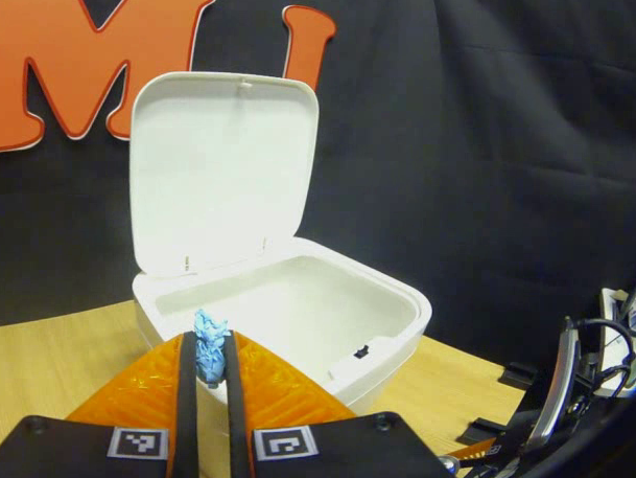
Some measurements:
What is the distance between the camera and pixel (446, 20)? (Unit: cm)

Measured from the camera, pixel (446, 20) is 85 centimeters away.

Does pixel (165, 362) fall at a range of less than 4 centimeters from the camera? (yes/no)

No.

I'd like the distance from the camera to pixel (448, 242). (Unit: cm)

The camera sees pixel (448, 242) at a depth of 108 centimeters.

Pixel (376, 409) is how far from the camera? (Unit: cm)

The depth of pixel (376, 409) is 47 centimeters.

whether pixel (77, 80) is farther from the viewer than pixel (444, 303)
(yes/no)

No.

